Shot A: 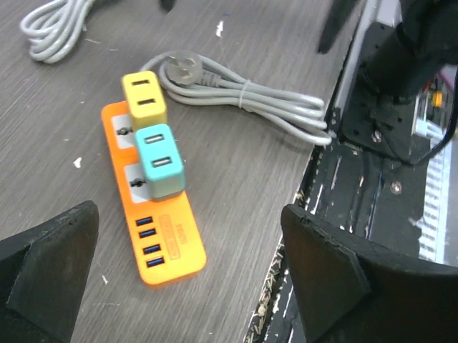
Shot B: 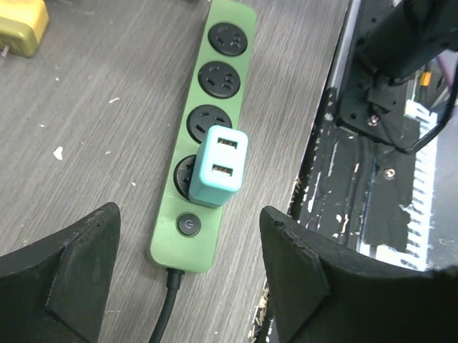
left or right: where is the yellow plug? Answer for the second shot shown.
left
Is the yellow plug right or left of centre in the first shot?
left
